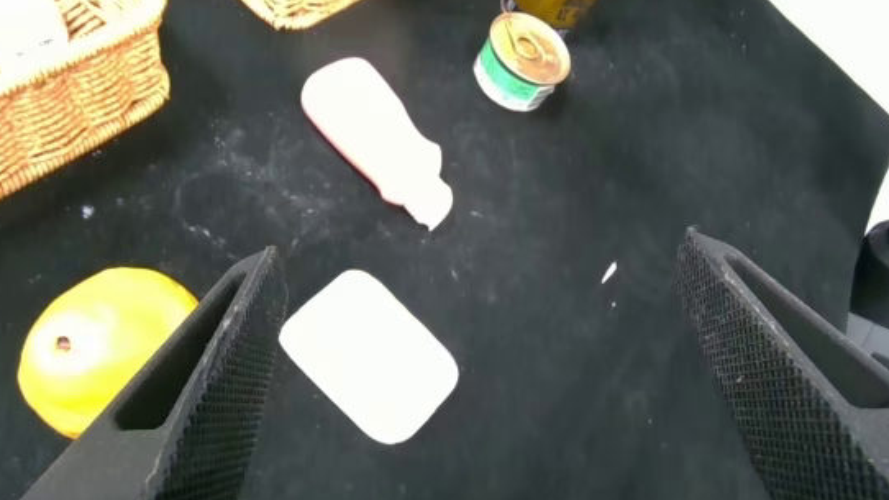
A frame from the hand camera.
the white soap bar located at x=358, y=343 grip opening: 88 millimeters
